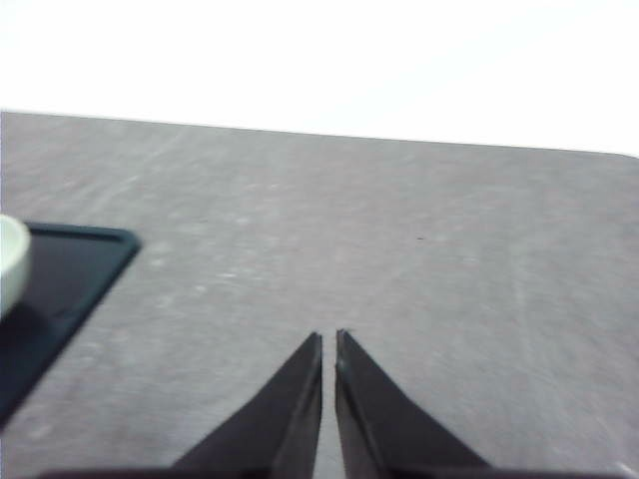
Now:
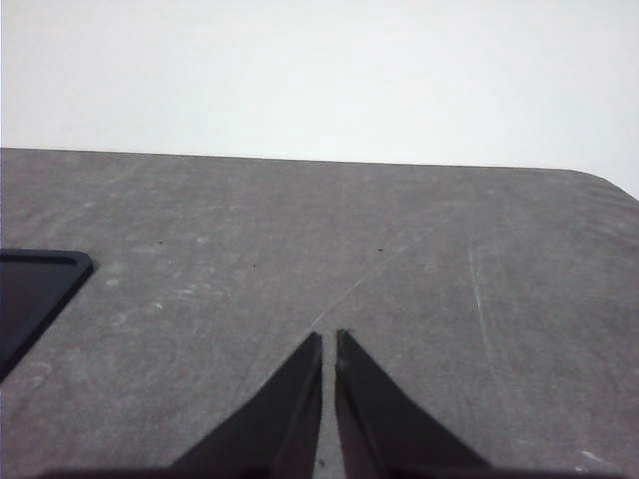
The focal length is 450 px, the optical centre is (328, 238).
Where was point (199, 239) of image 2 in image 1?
[240, 220]
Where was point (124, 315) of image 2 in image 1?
[169, 298]
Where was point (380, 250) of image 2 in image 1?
[420, 239]
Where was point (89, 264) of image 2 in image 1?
[134, 243]
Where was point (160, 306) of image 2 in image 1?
[203, 290]
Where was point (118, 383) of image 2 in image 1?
[164, 367]
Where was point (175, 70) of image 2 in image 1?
[217, 40]
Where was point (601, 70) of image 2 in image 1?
out of view
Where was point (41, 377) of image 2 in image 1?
[92, 358]
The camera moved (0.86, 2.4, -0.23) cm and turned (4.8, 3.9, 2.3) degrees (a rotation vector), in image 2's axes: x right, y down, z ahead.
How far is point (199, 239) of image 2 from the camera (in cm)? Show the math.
Same point in image 1: (240, 220)
Lens distortion: small
Without the rotation = (240, 220) rotated by (-4.8, -3.9, -2.3) degrees = (208, 262)
Disparity in y = 262 - 239 = 23 px
Pixels from centre = 262 - 238 = 24 px
Depth = (focal length * move down - pixels from centre * move ahead) / disparity = (450 * 2.4 - 24 * (-0.23)) / 23 = (1080 - (-5.52)) / 23 = 1085.52 / 23 = 47.2 cm
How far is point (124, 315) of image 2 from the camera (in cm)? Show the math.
Same point in image 1: (169, 298)
Lens distortion: small
Without the rotation = (169, 298) rotated by (-4.8, -3.9, -2.3) degrees = (134, 346)
Disparity in y = 346 - 315 = 31 px
Pixels from centre = 346 - 238 = 108 px
Depth = (focal length * move down - pixels from centre * move ahead) / disparity = (450 * 2.4 - 108 * (-0.23)) / 31 = (1080 - (-24.84)) / 31 = 1104.84 / 31 = 35.6 cm
